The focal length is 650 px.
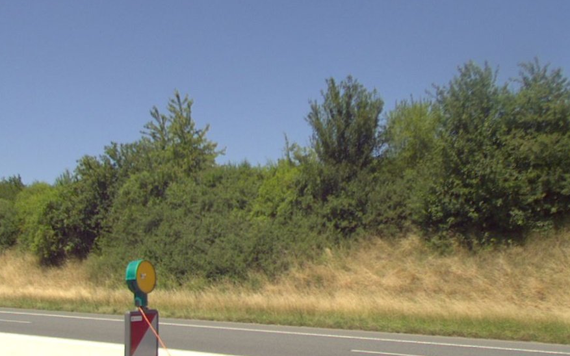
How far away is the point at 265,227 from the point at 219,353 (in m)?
18.6

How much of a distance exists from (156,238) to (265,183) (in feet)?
22.2

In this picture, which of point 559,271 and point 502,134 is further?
point 502,134

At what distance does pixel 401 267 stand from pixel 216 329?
9412 mm

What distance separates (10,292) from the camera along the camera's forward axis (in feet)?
126

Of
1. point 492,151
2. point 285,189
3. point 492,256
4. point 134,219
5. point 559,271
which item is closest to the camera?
point 559,271

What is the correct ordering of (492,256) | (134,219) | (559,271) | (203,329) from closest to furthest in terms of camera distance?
(203,329), (559,271), (492,256), (134,219)

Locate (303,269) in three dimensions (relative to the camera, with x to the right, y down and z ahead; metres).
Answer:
(0.80, 4.11, 30.00)

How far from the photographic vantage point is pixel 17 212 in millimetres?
45923

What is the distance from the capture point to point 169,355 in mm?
12292

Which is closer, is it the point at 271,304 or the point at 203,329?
the point at 203,329

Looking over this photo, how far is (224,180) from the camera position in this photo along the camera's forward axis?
36.3 m

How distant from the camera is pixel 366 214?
3177 cm

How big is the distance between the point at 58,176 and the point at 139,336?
37065mm

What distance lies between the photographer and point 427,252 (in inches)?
1120

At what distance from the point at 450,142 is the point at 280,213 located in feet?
28.7

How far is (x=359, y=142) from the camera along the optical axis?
3385 centimetres

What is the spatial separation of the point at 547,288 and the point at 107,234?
23.3 meters

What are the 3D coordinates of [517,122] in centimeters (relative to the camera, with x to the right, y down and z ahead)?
(952, -215, 2882)

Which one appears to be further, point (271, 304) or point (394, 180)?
point (394, 180)

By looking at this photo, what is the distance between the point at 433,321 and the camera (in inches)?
845

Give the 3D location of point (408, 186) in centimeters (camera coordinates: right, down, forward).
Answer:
(564, 42, 3135)

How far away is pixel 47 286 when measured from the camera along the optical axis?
3770 centimetres
